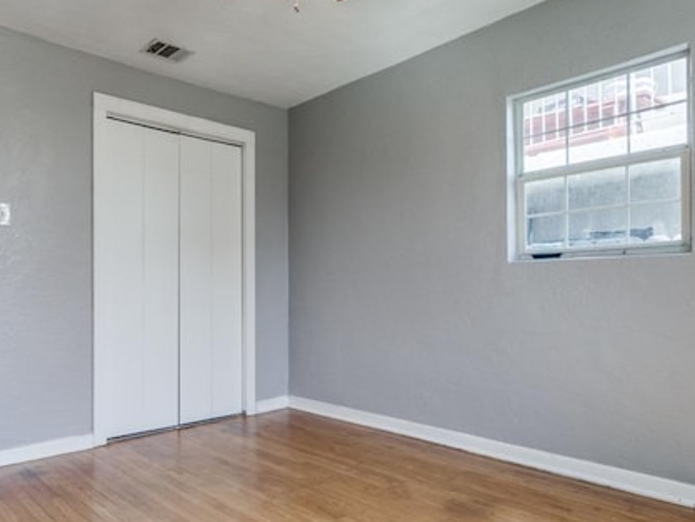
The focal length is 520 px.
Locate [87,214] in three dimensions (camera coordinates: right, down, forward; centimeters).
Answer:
(-176, -31, 337)

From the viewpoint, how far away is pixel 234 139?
4.38 m

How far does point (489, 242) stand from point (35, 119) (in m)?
2.98

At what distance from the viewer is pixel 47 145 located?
126 inches

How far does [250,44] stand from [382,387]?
8.52 feet

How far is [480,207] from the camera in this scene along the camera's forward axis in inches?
138

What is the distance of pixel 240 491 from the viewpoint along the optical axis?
263cm

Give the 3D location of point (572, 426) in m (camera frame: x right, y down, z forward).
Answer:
(1.24, 0.94, 3.04)

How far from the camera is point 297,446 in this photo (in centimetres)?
347

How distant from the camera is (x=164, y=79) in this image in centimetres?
391

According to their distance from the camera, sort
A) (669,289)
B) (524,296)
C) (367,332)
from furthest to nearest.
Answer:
(367,332)
(524,296)
(669,289)

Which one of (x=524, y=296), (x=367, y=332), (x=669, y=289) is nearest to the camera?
(x=669, y=289)

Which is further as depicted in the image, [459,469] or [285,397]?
[285,397]

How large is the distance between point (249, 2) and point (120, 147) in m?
1.38

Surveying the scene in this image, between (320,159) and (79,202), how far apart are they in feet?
6.60

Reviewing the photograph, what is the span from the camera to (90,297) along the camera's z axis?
3.35 metres

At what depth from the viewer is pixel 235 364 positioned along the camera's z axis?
433 centimetres

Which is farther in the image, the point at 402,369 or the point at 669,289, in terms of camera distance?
the point at 402,369

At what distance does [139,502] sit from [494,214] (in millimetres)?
2658

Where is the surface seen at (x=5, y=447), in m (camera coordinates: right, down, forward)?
(-2.07, 1.13, 2.86)

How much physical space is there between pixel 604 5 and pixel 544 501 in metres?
2.59

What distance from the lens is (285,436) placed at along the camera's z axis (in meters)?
3.71

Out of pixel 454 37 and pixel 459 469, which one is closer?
pixel 459 469
